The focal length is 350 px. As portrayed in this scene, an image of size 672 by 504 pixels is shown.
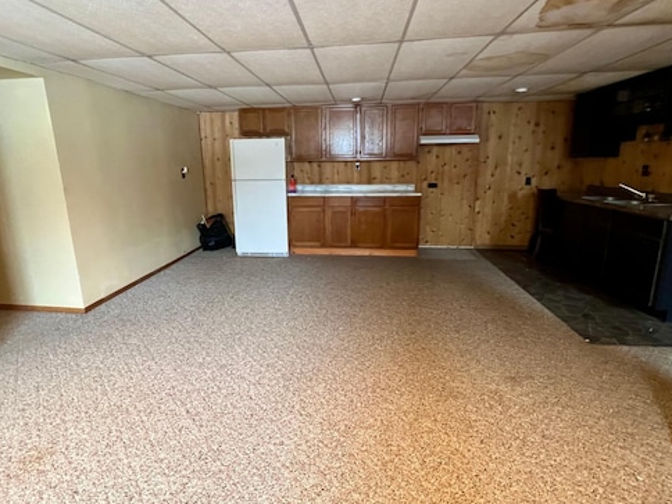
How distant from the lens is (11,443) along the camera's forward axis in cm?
177

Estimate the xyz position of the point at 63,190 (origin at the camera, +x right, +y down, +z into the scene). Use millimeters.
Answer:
(-2474, -558, 3031)

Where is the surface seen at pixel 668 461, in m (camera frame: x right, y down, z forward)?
(1.54, 0.97, 1.79)

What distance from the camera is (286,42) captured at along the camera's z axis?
2.43 m

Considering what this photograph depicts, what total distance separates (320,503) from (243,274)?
3248 millimetres

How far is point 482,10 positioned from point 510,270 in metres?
3.38

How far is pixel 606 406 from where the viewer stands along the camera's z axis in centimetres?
216

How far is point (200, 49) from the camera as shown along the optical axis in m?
2.51

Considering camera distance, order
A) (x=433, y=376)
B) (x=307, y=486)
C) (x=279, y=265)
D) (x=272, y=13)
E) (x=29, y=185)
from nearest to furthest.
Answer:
(x=307, y=486) → (x=272, y=13) → (x=433, y=376) → (x=29, y=185) → (x=279, y=265)

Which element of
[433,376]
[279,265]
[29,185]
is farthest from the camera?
[279,265]

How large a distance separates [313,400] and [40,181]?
10.1 feet

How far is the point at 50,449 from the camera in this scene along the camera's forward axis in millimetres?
1747

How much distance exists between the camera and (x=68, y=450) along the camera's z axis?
1743mm

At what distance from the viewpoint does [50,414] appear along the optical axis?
1981mm

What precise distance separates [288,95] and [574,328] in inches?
152

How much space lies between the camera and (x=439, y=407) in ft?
6.97

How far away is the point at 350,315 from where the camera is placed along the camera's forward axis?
130 inches

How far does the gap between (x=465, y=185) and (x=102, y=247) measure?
4965mm

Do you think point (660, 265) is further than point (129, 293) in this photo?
No

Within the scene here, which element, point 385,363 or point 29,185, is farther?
point 29,185

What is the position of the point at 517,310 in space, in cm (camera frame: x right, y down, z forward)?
(167, 53, 342)

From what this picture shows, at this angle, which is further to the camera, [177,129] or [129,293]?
[177,129]

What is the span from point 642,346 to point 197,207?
5.54m
